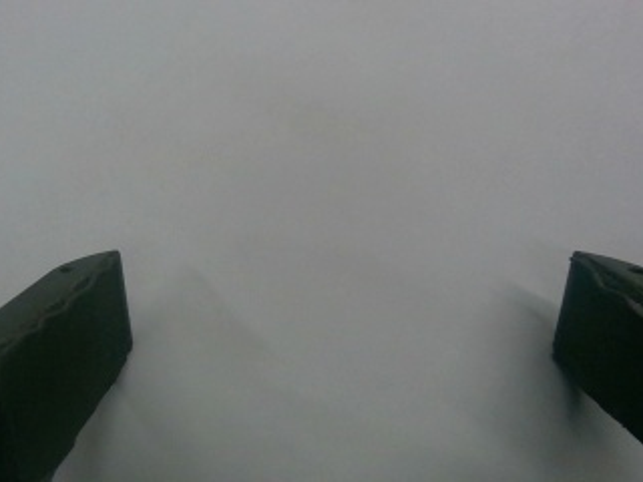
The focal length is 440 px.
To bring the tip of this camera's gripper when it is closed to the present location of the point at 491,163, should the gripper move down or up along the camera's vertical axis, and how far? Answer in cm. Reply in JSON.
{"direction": "up", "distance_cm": 2.7}

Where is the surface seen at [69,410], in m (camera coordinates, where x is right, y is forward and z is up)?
(-0.038, 0.064, -0.026)

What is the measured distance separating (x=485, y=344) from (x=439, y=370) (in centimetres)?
1.2

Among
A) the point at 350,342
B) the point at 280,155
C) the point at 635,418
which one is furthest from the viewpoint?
the point at 280,155

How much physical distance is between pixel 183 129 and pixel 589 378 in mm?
110

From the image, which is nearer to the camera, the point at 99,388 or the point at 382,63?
the point at 99,388

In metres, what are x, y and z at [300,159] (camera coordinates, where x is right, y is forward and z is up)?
(-0.006, 0.117, 0.022)

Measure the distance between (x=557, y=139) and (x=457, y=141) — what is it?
0.03m

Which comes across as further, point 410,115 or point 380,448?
point 410,115

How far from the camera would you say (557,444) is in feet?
0.29

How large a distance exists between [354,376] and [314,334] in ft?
0.04

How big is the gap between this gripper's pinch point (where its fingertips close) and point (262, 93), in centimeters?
5.6

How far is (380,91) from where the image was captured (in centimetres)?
12.9

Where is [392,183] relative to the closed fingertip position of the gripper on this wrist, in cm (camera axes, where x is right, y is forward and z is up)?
(1.5, 0.2, 2.1)

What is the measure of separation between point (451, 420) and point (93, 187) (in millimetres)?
102

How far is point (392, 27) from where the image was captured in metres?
0.14

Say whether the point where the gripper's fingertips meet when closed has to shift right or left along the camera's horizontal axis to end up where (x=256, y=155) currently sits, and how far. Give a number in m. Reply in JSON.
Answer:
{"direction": "left", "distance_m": 0.021}

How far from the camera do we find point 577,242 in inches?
4.28

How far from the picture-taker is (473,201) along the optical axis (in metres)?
0.11

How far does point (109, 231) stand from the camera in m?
0.11

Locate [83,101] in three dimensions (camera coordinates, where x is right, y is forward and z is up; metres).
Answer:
(-0.069, 0.124, 0.041)

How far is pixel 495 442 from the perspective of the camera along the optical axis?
8.7 cm

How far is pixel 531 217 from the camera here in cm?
11.1

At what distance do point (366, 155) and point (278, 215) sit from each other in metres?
0.03

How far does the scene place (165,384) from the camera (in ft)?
0.29

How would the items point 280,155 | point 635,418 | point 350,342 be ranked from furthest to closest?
point 280,155, point 350,342, point 635,418

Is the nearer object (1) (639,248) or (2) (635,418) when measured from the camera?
(2) (635,418)
